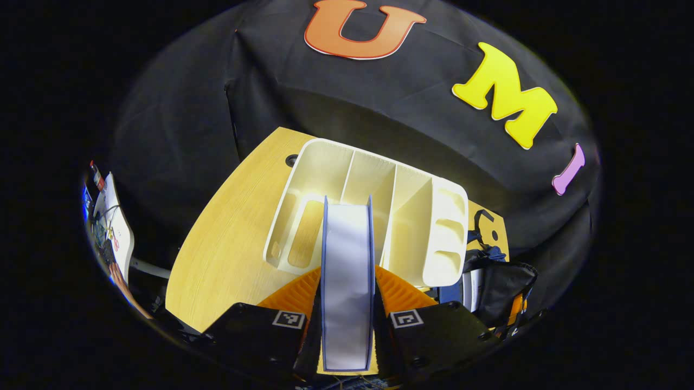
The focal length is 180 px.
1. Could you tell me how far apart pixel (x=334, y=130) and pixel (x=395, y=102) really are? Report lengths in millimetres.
Close to 213mm.
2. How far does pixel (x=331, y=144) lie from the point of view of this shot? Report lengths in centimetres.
About 27cm from the camera.
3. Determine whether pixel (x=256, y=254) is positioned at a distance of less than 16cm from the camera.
No
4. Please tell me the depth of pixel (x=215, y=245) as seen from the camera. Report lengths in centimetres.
It's roughly 28cm from the lens.
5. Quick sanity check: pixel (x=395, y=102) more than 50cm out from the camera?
No
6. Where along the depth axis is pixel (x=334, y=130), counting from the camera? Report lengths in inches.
20in or so.
